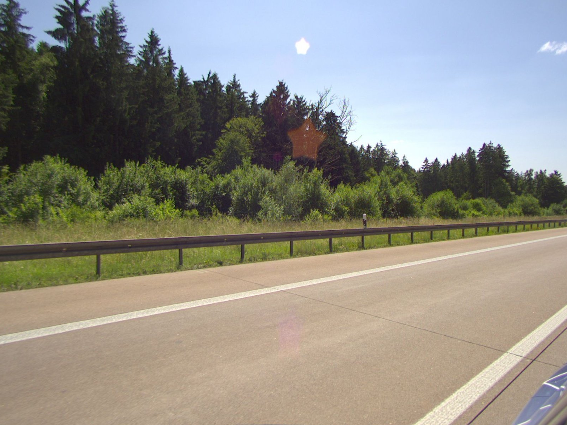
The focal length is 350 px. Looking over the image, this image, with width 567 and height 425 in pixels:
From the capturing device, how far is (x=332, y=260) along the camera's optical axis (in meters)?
10.2

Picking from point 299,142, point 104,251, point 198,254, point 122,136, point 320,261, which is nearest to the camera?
point 104,251

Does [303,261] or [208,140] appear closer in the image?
[303,261]

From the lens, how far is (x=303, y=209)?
41.2 metres

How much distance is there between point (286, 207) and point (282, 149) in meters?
26.2

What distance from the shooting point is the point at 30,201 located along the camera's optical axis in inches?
775

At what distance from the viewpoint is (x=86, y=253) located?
24.6 feet

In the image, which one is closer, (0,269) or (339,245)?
(0,269)

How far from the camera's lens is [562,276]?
803 centimetres

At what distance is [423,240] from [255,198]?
18.9 metres

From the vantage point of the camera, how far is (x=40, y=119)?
41617 mm

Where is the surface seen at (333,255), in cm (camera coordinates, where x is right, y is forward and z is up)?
(157, 1121, -131)

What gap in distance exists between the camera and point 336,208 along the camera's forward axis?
123 ft

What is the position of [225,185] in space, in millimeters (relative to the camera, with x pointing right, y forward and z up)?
(-6537, 39597, 2985)

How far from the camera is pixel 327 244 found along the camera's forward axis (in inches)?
528

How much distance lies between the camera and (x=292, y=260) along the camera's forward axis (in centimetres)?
1004

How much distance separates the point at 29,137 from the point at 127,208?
3057cm

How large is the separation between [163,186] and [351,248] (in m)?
26.0

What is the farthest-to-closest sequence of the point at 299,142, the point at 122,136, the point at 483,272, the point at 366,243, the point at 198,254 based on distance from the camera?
1. the point at 299,142
2. the point at 122,136
3. the point at 366,243
4. the point at 198,254
5. the point at 483,272

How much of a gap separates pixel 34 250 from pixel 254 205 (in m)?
28.0

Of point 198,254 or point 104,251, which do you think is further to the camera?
point 198,254

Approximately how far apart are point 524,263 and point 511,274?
221 centimetres

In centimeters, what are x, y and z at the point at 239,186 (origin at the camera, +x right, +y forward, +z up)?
(-447, 3584, 259)
